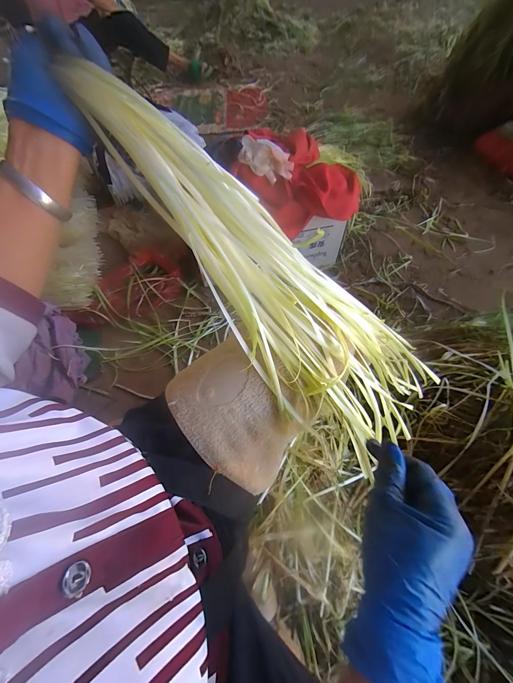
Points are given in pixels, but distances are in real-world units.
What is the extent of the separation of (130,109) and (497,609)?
2.536 ft

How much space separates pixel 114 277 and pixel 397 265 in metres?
0.897

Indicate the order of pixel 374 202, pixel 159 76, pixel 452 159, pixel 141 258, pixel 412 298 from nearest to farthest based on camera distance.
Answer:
1. pixel 412 298
2. pixel 141 258
3. pixel 374 202
4. pixel 452 159
5. pixel 159 76

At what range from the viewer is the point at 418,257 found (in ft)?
3.021

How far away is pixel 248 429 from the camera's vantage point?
0.284 meters

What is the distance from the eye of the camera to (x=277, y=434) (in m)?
0.308

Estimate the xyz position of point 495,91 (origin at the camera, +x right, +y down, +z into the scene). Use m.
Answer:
(1.024, -1.071, 1.175)

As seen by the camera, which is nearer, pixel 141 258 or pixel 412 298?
pixel 412 298

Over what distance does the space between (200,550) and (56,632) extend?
0.365 ft

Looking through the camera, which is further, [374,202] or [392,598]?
[374,202]

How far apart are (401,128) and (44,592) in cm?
191.6

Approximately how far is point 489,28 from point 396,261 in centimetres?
111.2

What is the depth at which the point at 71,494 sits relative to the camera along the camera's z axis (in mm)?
169

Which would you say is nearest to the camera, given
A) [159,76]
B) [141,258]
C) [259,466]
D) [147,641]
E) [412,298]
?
[147,641]

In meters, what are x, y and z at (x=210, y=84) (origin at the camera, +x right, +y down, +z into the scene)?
(-0.294, -1.657, 1.769)

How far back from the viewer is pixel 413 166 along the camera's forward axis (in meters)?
1.213

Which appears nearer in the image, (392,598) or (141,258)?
(392,598)

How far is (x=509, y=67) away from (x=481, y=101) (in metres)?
0.114

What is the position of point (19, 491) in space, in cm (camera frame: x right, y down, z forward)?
(-13.4, 8.4, 15.5)

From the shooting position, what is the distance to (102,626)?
0.141 m

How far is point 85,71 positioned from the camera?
0.234m

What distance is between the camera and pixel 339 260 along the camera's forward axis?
89.9cm

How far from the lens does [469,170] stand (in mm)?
1225
